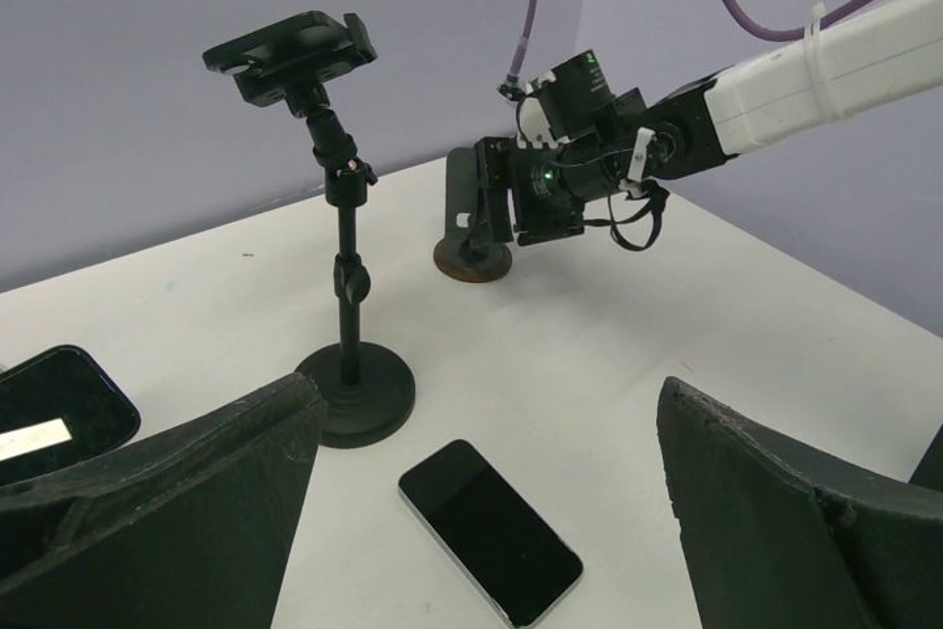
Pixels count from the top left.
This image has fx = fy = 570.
What is the distance that the fingertips are from the black stand at <363, 376> in cm? No need to be exact. Answer: 38
In image terms, is the phone at <514, 556> left of the end effector? Answer yes or no. Answer: No
Along the approach direction, how far is the phone at <514, 556> past the fingertips in cm? No need to be exact. Answer: 4
